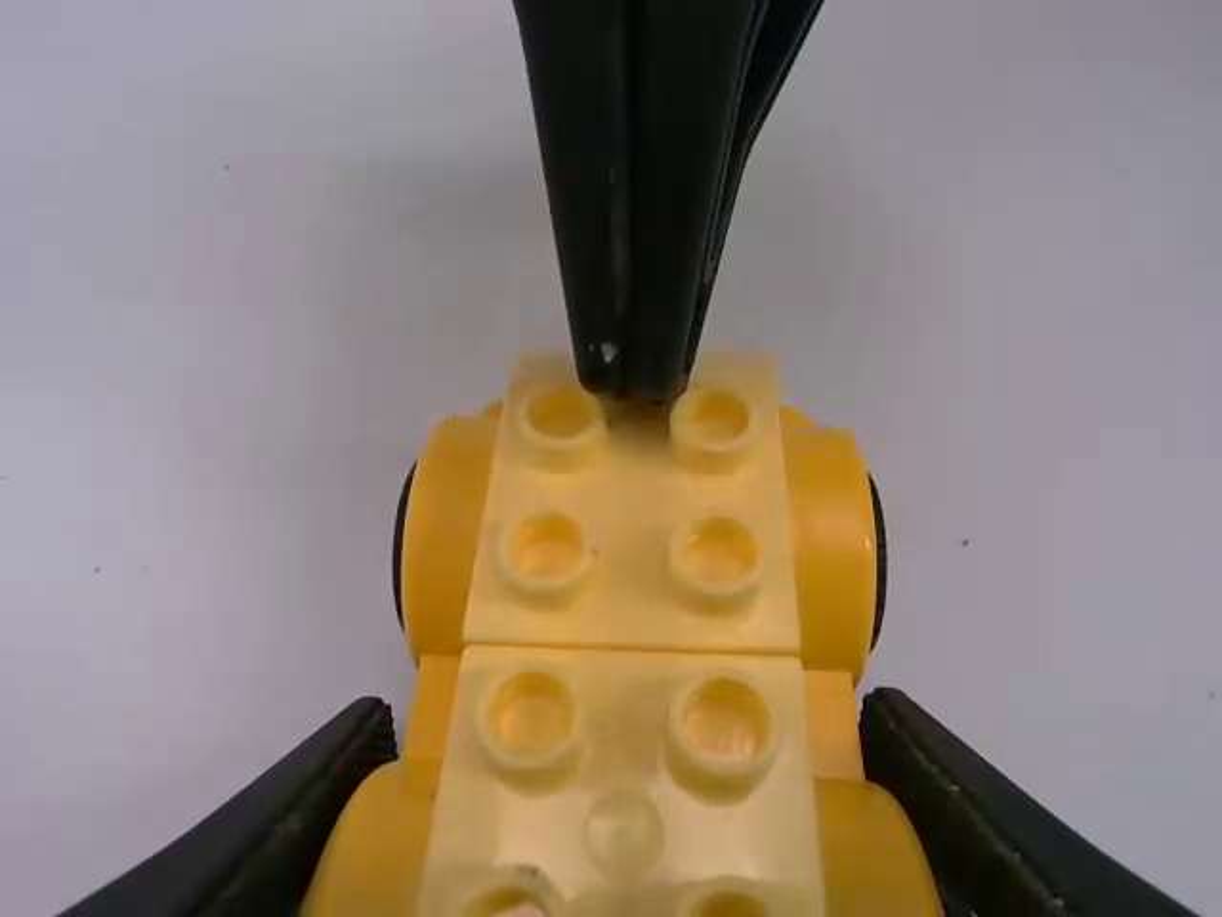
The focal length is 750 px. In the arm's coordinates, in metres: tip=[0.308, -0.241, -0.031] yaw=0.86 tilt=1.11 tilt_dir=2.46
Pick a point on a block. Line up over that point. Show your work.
Block: at (617, 782)
Spot straight below the gripper: (631, 736)
Gap right in the picture: about 0.001 m
Gap up in the picture: about -0.014 m
Picture right, in the arm's axes = (cos(yaw), sin(yaw)) = (cos(0.86), sin(0.86)) = (0.652, 0.758)
Picture up, in the arm's axes = (-sin(yaw), cos(yaw)) = (-0.758, 0.652)
Move = gap right * picture right + gap up * picture up = 0.001 * (0.652, 0.758) + (-0.014) * (-0.758, 0.652) = (0.011, -0.008) m
New position = tip + move = (0.308, -0.241) + (0.011, -0.008) = (0.319, -0.249) m
Distance to move = sqrt(0.011^2 + (-0.008)^2) = 0.014 m
Already lined up (within 0.02 m)? 0.014 < 0.02, so yes
